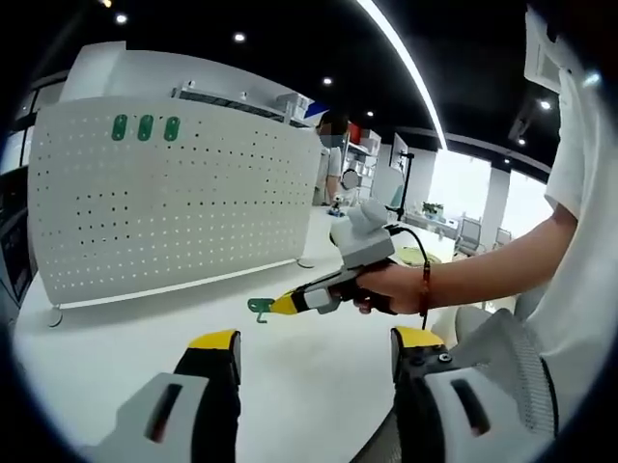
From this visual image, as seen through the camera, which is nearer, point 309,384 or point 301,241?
point 309,384

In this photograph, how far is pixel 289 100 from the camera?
2489 millimetres

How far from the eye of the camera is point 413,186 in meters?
5.129

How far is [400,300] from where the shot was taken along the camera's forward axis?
0.226 m

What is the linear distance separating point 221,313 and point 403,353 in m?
0.333

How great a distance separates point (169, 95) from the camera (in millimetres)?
1581

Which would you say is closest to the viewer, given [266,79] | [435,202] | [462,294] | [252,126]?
[462,294]

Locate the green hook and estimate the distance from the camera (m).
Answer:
(258, 307), 0.272 m

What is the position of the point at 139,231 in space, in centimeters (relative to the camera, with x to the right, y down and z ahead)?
(-30.8, -0.7, 26.5)

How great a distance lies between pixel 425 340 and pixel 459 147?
20.051 feet

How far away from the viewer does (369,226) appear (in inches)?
8.83

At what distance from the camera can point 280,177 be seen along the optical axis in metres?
0.473

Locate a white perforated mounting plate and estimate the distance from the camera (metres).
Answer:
(175, 203), 0.307 metres

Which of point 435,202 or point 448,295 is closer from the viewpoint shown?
point 448,295

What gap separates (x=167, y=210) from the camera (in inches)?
11.78

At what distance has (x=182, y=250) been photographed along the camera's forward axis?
34.3 centimetres

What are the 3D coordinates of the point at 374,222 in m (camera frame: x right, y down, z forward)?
(0.069, -0.015, 0.222)

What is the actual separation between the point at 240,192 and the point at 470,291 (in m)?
0.440

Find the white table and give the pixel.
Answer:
(126, 337)

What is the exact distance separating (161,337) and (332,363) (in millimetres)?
273
